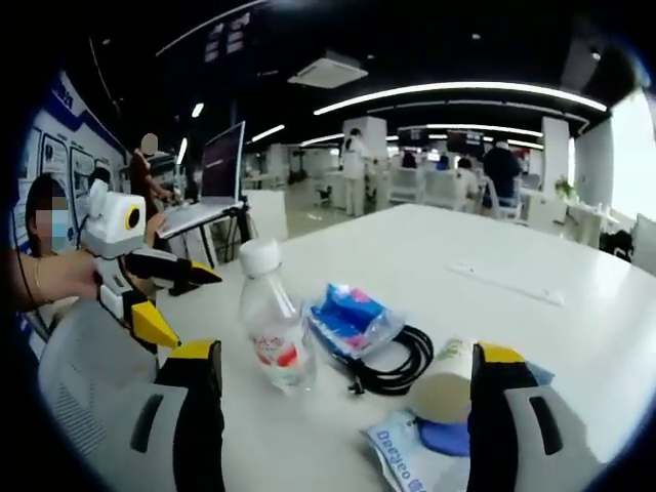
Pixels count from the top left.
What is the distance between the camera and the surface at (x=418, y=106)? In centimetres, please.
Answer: 444.3cm.
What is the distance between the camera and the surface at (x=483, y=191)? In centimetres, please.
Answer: 222.9cm.
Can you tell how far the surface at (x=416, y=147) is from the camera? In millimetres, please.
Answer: 3123mm.
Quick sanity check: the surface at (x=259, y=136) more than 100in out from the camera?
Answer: Yes.
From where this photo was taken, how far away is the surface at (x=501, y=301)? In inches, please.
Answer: 12.4in.
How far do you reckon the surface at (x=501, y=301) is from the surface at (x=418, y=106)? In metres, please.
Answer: 5.841m.
